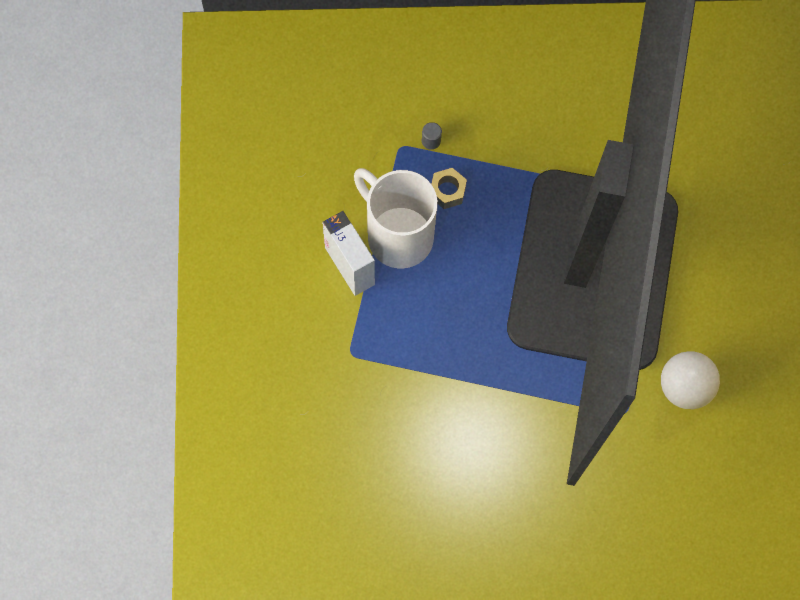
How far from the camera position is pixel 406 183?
1.56 meters

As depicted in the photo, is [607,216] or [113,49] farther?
[113,49]

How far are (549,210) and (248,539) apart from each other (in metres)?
0.50

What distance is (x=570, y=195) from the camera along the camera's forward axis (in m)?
1.64

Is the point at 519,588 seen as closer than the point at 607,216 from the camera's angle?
No

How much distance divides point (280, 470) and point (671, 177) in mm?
566

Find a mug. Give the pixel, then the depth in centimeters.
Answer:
(400,213), 163.2 centimeters

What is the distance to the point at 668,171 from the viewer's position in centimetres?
111.7

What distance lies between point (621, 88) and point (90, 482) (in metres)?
1.18

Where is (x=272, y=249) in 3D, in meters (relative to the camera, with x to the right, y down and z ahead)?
(-0.146, -0.058, 1.623)

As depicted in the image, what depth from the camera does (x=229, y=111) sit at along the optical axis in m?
1.68

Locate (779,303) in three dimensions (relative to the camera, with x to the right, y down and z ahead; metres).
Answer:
(0.431, 0.004, 1.611)

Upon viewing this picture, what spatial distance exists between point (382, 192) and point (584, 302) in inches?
10.17

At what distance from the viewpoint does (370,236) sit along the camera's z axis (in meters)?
1.58

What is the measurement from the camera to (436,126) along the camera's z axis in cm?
164.2

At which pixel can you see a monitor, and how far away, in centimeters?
(628, 233), 126.3 centimeters

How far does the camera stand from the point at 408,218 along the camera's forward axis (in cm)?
163.0

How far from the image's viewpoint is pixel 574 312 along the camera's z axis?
159.2 centimetres
